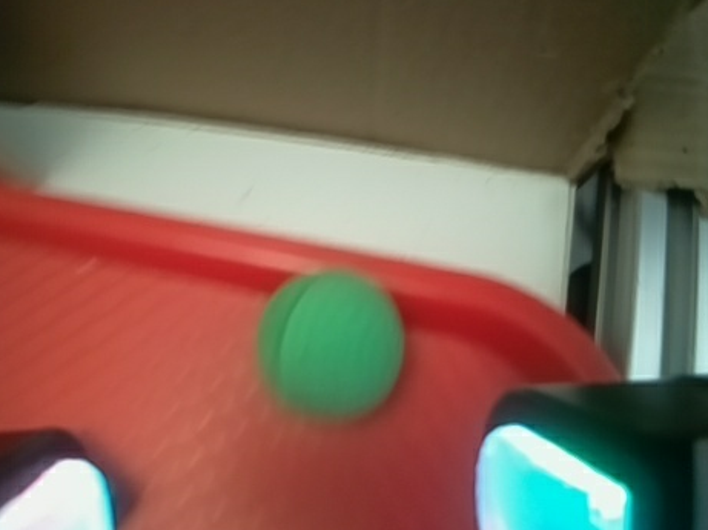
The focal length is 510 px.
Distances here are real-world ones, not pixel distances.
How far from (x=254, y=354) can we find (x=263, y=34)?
0.097m

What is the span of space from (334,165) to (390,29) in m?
0.056

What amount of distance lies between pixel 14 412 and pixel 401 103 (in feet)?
0.529

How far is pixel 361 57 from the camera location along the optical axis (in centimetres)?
15.1

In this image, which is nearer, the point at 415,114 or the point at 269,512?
the point at 269,512

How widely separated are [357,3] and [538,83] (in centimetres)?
5.7

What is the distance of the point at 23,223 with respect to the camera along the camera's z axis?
16.0cm

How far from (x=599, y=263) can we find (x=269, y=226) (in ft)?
0.365

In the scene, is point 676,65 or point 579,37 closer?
point 579,37

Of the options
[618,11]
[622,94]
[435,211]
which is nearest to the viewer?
[618,11]

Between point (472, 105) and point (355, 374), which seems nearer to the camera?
point (355, 374)

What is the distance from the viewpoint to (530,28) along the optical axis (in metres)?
0.133

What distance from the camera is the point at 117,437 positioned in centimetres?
14.9

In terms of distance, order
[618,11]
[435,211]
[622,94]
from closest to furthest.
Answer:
[618,11]
[622,94]
[435,211]

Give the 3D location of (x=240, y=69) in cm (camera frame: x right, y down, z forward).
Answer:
(-3.6, -6.3, 16.1)

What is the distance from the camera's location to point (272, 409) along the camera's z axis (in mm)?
154

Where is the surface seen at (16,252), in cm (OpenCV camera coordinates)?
(-12.0, -0.5, 16.7)

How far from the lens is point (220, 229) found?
0.513 ft

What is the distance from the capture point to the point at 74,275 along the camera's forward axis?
0.542ft

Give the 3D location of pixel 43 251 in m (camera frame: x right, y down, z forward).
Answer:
(-0.109, -0.005, 0.168)

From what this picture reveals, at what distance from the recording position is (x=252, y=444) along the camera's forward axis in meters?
0.150

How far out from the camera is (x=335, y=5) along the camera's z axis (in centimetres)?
13.4

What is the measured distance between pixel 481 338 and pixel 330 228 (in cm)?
6.2
